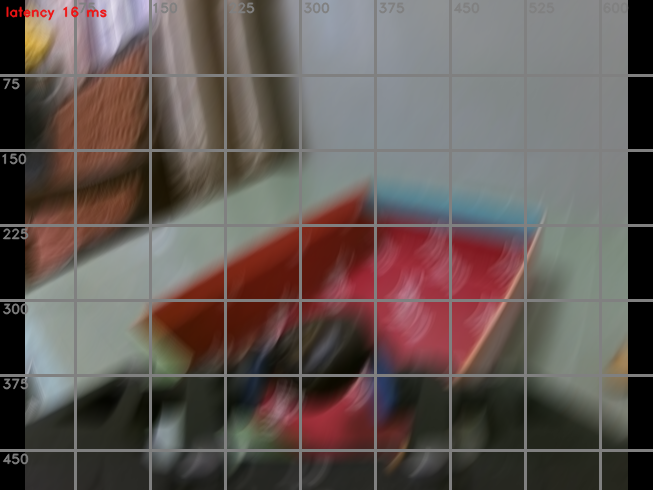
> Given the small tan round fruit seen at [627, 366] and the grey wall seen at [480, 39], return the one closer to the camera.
small tan round fruit
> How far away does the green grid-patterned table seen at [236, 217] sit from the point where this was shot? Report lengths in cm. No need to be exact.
50
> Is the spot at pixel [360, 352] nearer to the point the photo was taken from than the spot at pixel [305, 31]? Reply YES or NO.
YES
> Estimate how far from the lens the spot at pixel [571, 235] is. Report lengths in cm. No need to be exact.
34
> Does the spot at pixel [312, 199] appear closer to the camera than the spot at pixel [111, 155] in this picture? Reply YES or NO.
YES
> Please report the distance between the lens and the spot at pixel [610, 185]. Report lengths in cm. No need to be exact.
39
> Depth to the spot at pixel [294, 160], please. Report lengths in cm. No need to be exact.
78
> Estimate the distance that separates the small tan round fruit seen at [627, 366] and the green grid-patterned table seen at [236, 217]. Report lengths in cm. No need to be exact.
46
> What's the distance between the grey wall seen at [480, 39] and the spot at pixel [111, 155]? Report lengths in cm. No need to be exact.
97
